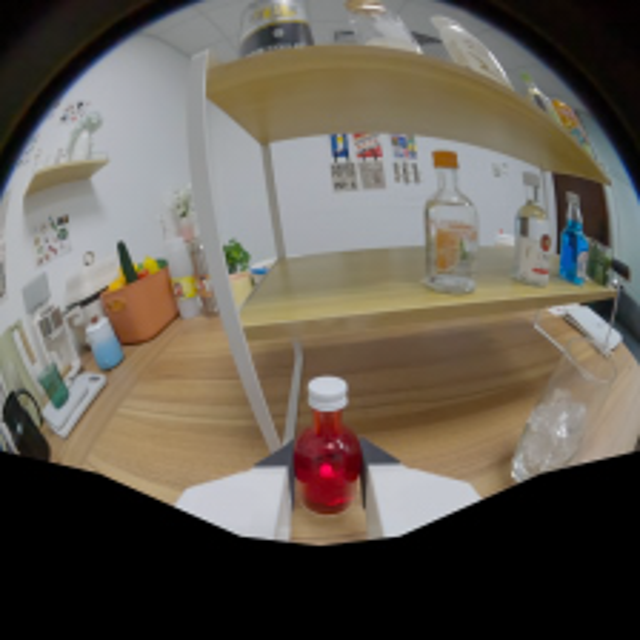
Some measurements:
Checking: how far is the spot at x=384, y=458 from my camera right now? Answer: about 4.0 in
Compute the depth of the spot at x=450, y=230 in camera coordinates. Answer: about 5.2 in
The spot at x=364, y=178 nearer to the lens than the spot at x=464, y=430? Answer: nope
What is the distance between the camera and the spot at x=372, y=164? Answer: about 63.3 in
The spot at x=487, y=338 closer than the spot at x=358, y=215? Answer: yep
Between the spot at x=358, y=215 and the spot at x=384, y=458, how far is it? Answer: about 75.8 in
